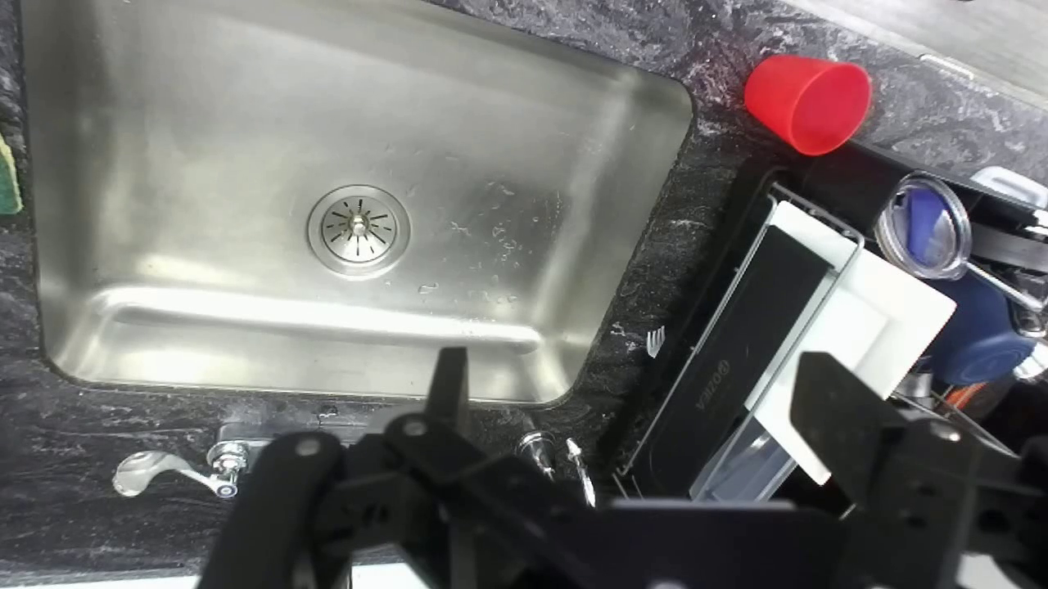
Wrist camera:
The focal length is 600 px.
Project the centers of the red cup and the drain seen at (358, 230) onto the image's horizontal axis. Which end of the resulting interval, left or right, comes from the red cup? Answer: right
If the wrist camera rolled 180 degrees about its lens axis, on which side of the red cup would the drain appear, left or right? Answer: right
